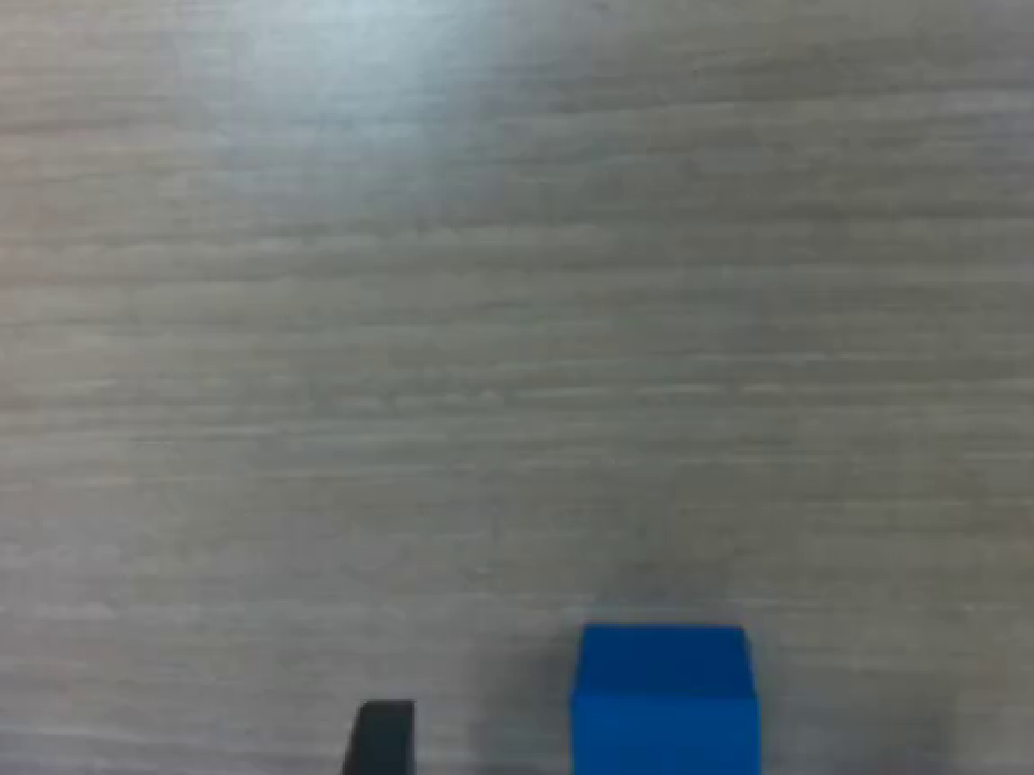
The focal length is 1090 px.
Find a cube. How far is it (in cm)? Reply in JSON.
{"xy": [664, 700], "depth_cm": 14.9}
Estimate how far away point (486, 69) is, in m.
0.168
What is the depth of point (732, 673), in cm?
15.6
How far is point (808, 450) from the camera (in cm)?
16.8
